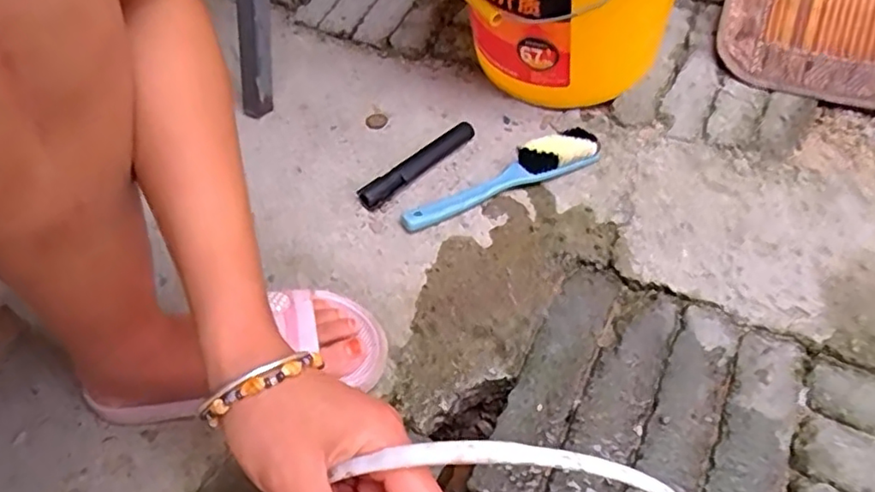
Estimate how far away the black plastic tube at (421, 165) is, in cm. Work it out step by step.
Opposite edges: (360, 203), (473, 127)
Real size across the line of sight ≈ 14.5 cm
Size in the image = √((473 − 360)² + (203 − 127)²) = 136 px
Focal length ≈ 620 px
Distance from the camera = focal length × real size / size in the image = 620 × 14.5 / 136 = 66.1 cm
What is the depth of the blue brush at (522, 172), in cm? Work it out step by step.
Opposite edges: (401, 214), (597, 138)
Real size across the line of sight ≈ 21.6 cm
Size in the image = √((597 − 401)² + (214 − 138)²) = 210 px
Distance from the camera = focal length × real size / size in the image = 620 × 21.6 / 210 = 63.8 cm
